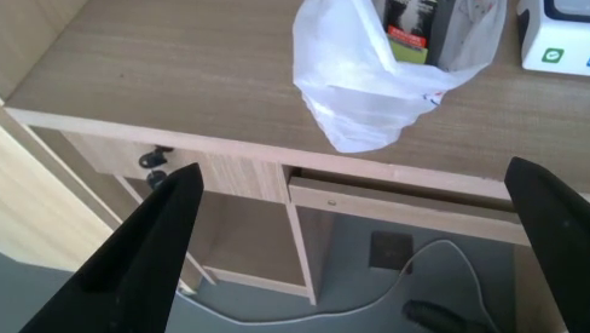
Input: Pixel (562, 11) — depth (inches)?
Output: 15.5 inches from the camera.
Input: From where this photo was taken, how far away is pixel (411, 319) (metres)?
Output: Its depth is about 0.943 metres.
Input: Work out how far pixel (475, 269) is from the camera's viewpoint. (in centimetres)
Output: It's roughly 99.5 centimetres from the lens.
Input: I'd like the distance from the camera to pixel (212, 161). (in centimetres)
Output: It's about 48.4 centimetres away.
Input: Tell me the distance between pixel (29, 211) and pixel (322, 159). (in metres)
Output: 0.591 metres
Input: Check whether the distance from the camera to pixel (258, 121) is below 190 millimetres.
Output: no
